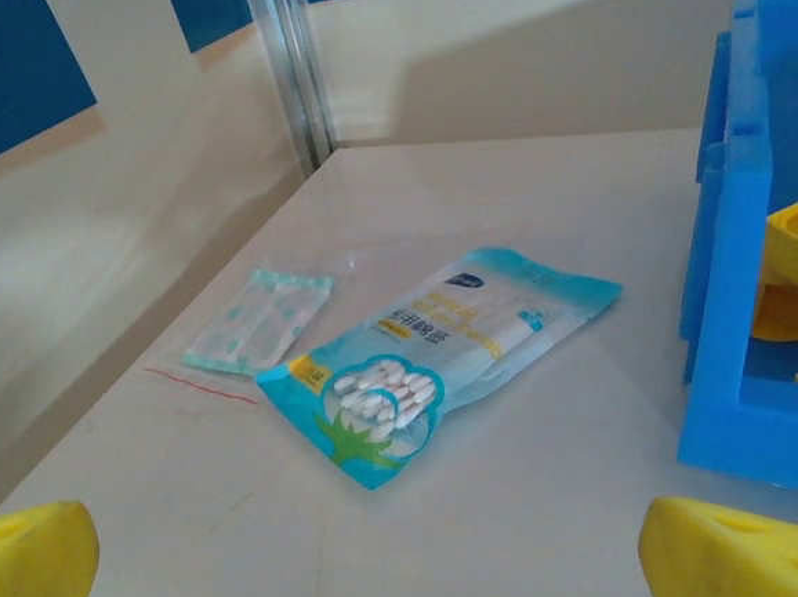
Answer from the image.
Input: What's the lateral misalignment of the larger packet seen at 370,396 relative to the jaws?
Output: 0.004 m right.
Input: Along the gripper's forward direction, how far do the fingertips have left to the larger packet seen at 370,396?
A. 0.353 m
B. 0.142 m
C. 0.557 m
D. 0.223 m
Output: B.
